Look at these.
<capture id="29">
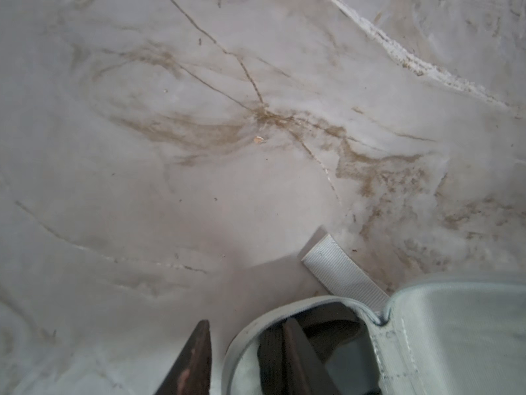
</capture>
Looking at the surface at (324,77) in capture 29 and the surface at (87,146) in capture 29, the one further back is the surface at (324,77) in capture 29.
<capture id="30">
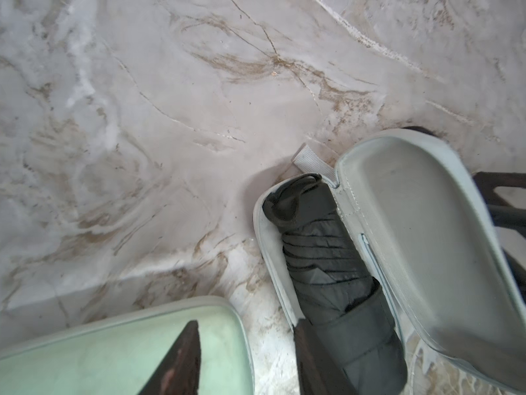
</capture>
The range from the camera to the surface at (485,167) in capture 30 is 27.7 centimeters.
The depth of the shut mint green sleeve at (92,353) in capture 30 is 12.1 centimeters.
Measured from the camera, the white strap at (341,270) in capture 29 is 13.1 centimeters away.
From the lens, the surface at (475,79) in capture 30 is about 29.8 centimeters away.
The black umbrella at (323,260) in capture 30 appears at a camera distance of 16.6 centimeters.
